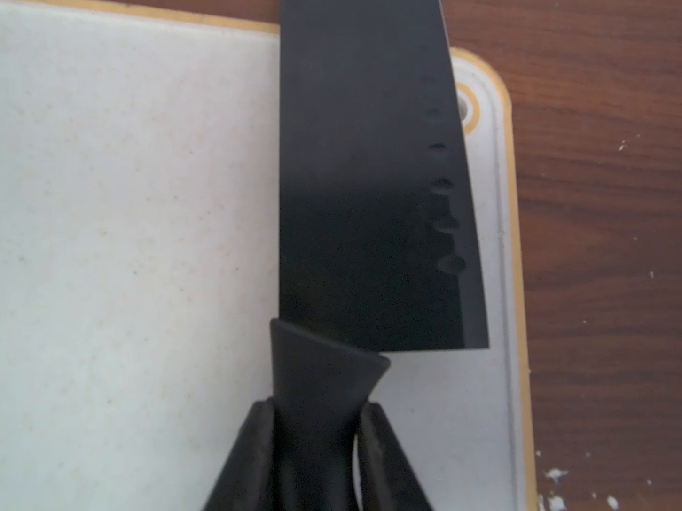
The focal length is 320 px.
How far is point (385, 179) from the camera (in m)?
0.107
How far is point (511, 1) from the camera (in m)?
0.162
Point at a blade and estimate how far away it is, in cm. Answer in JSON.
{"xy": [381, 284], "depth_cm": 9.9}
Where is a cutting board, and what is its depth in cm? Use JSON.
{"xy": [58, 132], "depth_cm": 11.8}
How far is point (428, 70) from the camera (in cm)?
12.0
